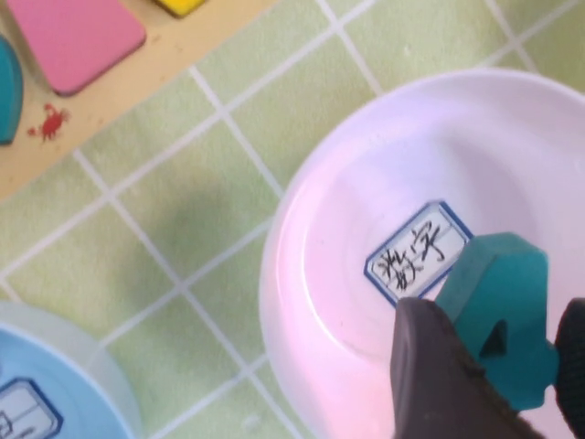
* **estimated depth of the spot at pixel column 72, row 96 (m):** 0.19
* **distance between the spot at pixel column 276, row 165 and the spot at pixel column 452, row 155 (m):** 0.06
* **d(the spot at pixel column 72, row 96, the spot at pixel column 15, row 127) (m):** 0.02
* **lens-to-spot at pixel column 15, row 127 distance (m):** 0.19
* **estimated depth of the spot at pixel column 452, row 155 (m):** 0.19
* **the spot at pixel column 80, row 148 distance from viewpoint (m):** 0.19
* **the spot at pixel column 299, row 307 camera distance (m):** 0.19
* **the spot at pixel column 276, row 165 range from camera (m):** 0.19
